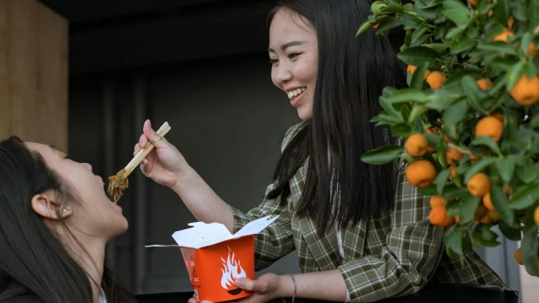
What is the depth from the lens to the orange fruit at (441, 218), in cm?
102.8
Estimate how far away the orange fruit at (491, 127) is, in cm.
85.2
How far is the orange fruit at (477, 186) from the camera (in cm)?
85.1
